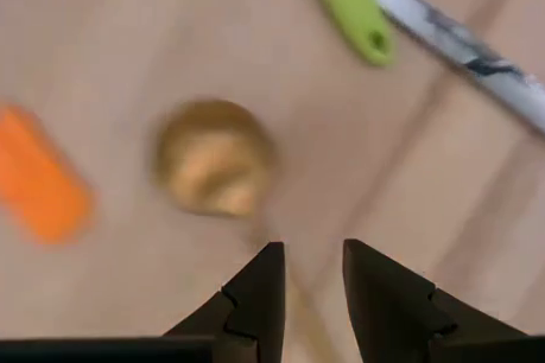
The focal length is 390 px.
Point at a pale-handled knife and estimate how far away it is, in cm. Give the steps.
Pixel: (519, 88)
Endpoints: (510, 108), (534, 78)
Span in the image = sqrt((534 - 510)^2 + (108 - 78)^2) = 38 px
Real span ≈ 1.7 cm
Depth = focal length * real span / span in the image = 390 * 1.7 / 38 = 17.4 cm
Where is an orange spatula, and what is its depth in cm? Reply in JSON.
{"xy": [21, 189], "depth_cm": 16.1}
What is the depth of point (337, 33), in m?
0.165
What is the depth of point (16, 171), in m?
0.160
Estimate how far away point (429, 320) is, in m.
0.062
